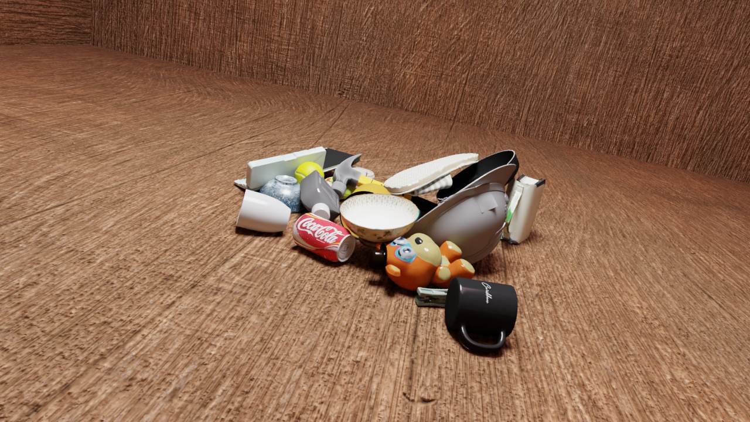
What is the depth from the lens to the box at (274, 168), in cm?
125.5
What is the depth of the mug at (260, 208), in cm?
103.0
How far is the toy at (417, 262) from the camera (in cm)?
91.4
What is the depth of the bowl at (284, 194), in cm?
117.8
